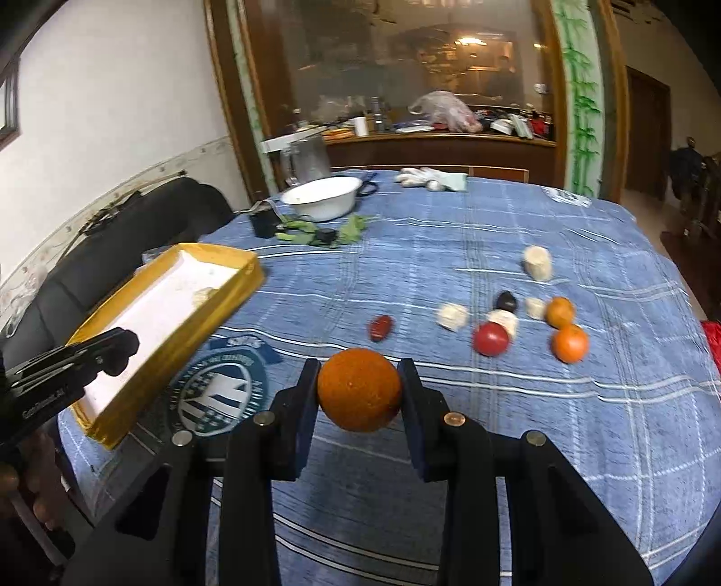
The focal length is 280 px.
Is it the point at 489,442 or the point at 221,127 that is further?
the point at 221,127

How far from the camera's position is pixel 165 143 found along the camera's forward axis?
1030 mm

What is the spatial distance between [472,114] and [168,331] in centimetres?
100.8

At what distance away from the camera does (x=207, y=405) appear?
0.216 m

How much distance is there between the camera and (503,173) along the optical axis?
77.2cm

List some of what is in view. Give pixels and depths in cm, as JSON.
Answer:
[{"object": "yellow tray", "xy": [216, 257], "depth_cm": 40.1}]

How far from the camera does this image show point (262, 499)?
4.6 centimetres

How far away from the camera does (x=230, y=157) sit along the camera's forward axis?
142.2cm

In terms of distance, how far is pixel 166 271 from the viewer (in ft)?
1.371

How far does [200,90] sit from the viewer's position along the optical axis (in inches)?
42.89

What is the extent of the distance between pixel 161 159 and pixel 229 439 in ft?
5.169

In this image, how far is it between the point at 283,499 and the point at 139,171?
1.503m

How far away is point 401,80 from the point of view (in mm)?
843

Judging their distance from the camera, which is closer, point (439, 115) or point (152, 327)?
point (152, 327)

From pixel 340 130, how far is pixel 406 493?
44.13 inches

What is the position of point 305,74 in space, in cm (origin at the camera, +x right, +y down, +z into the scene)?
(-25.0, -108.0, 100.7)

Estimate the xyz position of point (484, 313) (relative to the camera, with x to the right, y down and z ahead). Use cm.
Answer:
(12.7, 1.6, 25.5)

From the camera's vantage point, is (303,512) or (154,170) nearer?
(303,512)
